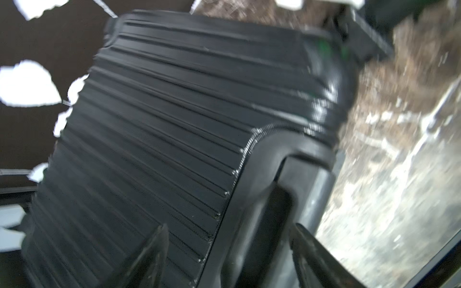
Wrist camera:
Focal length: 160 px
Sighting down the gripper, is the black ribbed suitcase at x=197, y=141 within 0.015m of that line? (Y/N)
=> N
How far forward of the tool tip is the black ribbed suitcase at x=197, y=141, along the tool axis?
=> 7.4cm
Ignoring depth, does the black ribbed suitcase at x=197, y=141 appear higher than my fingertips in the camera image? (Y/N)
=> Y
